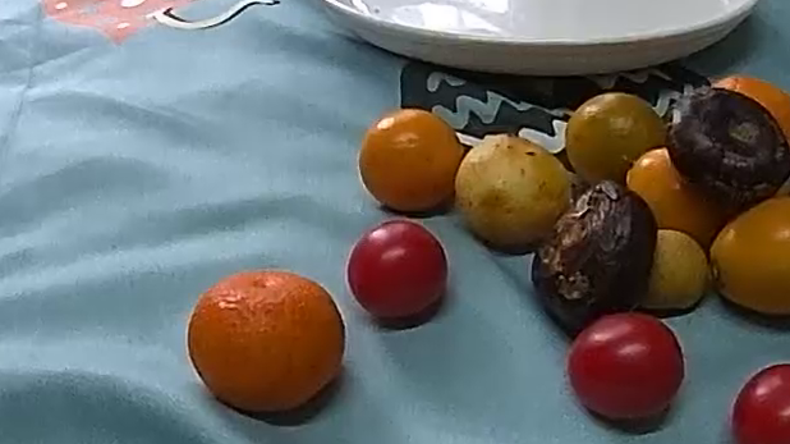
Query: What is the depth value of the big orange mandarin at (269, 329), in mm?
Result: roughly 206 mm
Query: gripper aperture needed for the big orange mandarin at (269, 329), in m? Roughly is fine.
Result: roughly 0.04 m
